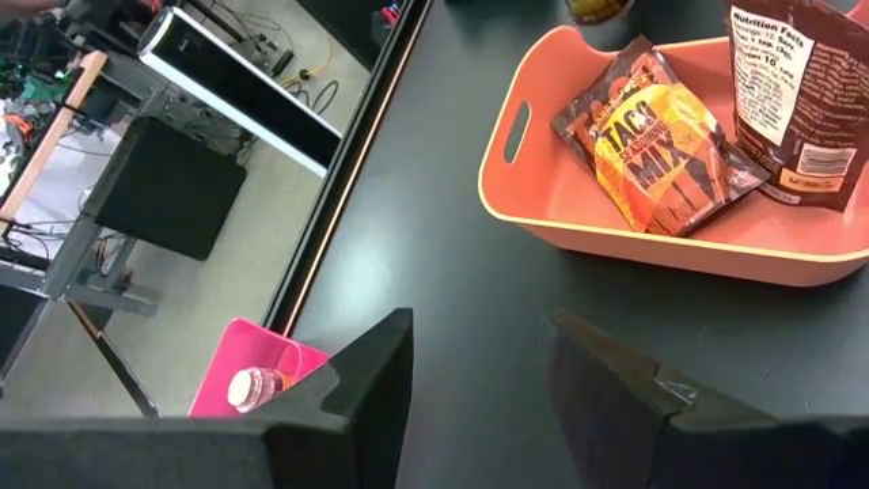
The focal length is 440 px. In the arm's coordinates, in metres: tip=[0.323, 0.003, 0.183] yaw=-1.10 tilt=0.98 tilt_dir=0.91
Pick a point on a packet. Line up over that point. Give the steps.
Packet: pixel (638, 127)
Going straight down, the gripper lands at: (637, 418)
Gap right in the picture ~ 0.045 m
Gap up in the picture ~ 0.167 m
Picture right, in the arm's axes = (cos(yaw), sin(yaw)) = (cos(-1.10), sin(-1.10)) = (0.454, -0.891)
Picture up, in the arm's axes = (-sin(yaw), cos(yaw)) = (0.891, 0.454)
Move = gap right * picture right + gap up * picture up = 0.045 * (0.454, -0.891) + 0.167 * (0.891, 0.454) = (0.169, 0.036) m
Goal = tip + move = (0.323, 0.003) + (0.169, 0.036) = (0.492, 0.039) m
Length of the move = sqrt(0.169**2 + 0.036**2) = 0.173 m
Lined up already (within 0.02 m)? 0.173 >= 0.02, so no
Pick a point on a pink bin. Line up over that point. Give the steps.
Pink bin: pixel (251, 347)
Going straight down, the gripper lands at: (637, 418)
Gap right in the picture ~ -0.322 m
Gap up in the picture ~ 0.083 m
Picture right, in the arm's axes = (cos(yaw), sin(yaw)) = (cos(-1.10), sin(-1.10)) = (0.454, -0.891)
Picture up, in the arm's axes = (-sin(yaw), cos(yaw)) = (0.891, 0.454)
Move = gap right * picture right + gap up * picture up = -0.322 * (0.454, -0.891) + 0.083 * (0.891, 0.454) = (-0.072, 0.325) m
Goal = tip + move = (0.323, 0.003) + (-0.072, 0.325) = (0.251, 0.328) m
Length of the move = sqrt((-0.072)**2 + 0.325**2) = 0.333 m
Lined up already (within 0.02 m)? 0.333 >= 0.02, so no
